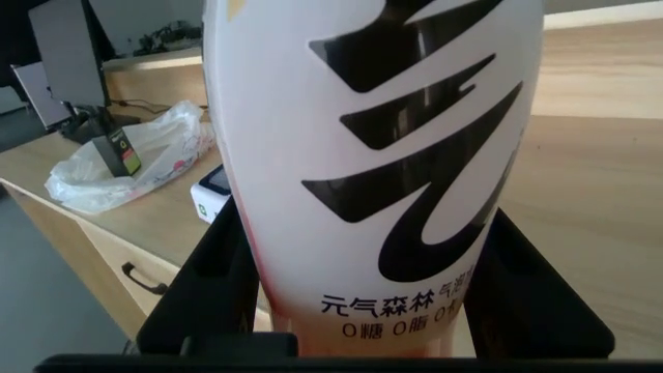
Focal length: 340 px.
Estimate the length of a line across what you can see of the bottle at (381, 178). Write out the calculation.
Real size ~ 5.5 cm
Edges: (229, 178), (506, 178)
Size in the image = 506 - 229 = 277 px
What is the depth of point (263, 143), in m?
0.06
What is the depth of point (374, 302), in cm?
7.4
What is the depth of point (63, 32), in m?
0.90
